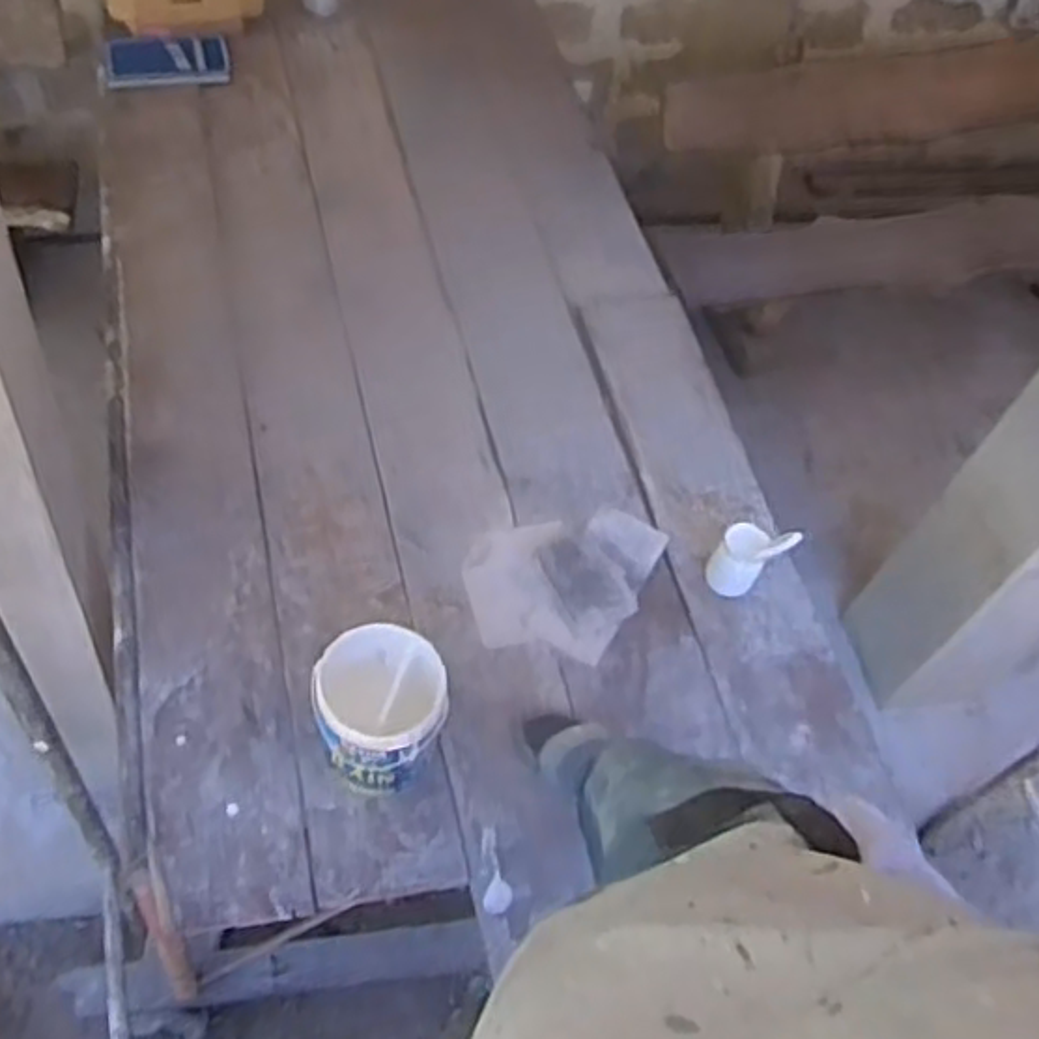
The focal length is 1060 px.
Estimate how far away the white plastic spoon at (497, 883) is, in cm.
143.7
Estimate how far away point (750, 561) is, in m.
1.62
